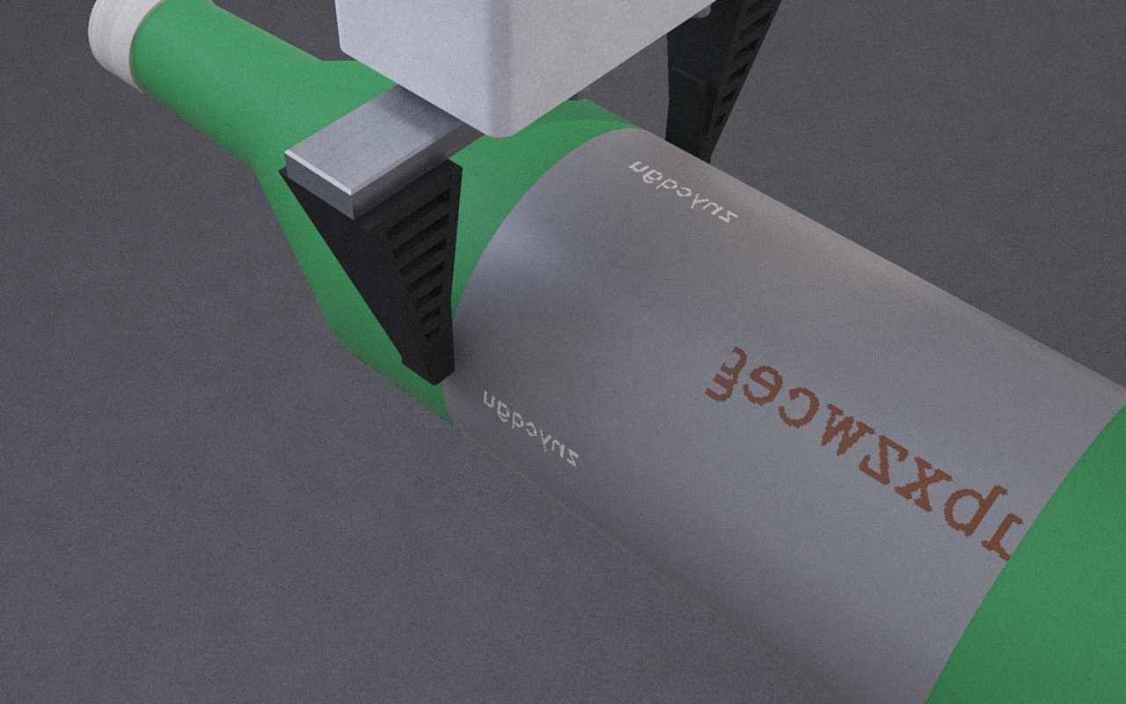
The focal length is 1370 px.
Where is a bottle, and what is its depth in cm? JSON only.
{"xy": [724, 387], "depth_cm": 23.6}
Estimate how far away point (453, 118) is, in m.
0.22
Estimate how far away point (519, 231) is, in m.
0.26
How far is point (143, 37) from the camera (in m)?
0.34
